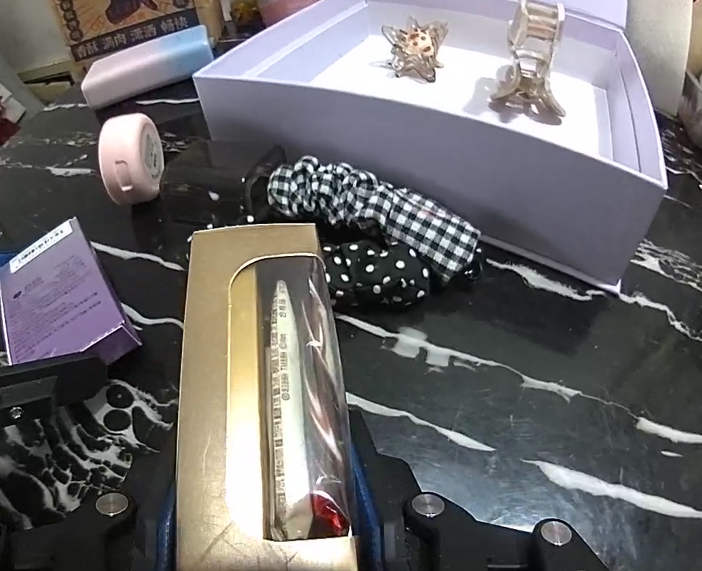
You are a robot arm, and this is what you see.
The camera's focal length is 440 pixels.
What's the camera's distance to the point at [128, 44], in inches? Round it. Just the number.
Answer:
14
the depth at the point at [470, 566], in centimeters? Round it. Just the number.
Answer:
6
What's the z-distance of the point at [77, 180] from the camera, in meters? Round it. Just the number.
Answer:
0.25
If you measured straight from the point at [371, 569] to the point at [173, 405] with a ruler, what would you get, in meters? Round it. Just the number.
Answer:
0.11
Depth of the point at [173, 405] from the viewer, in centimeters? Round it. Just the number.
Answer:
15
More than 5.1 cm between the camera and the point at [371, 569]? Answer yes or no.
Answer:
Yes
